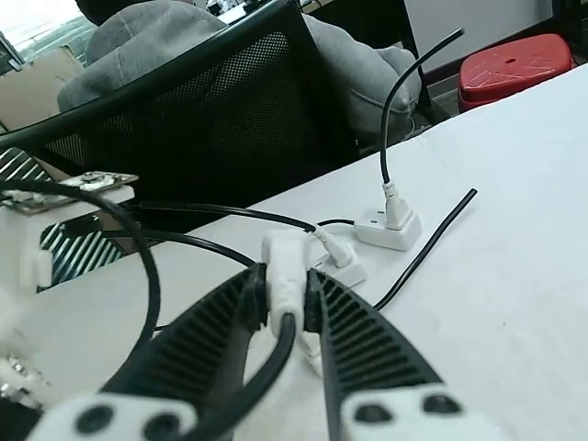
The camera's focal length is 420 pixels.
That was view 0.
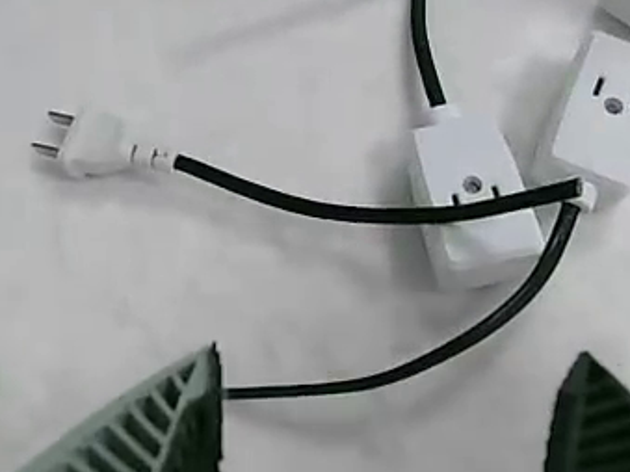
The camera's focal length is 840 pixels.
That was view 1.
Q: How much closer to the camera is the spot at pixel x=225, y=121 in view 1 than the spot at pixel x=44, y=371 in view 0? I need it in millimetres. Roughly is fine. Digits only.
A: 188
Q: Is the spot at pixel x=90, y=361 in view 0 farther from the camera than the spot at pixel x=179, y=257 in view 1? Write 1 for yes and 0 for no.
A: 1
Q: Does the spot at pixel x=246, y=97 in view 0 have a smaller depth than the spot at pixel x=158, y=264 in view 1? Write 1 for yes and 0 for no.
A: 0
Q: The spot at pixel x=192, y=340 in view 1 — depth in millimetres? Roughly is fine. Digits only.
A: 232
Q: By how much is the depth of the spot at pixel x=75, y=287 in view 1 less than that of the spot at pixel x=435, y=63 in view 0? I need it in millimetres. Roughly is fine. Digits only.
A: 1654
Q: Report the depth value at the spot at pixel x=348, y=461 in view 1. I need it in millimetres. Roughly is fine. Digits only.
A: 223
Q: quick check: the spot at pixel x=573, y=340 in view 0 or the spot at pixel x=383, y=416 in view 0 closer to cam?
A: spot at pixel x=383, y=416 in view 0
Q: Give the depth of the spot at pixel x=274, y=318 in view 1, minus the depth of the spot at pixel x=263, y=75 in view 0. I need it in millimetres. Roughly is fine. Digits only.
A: -321
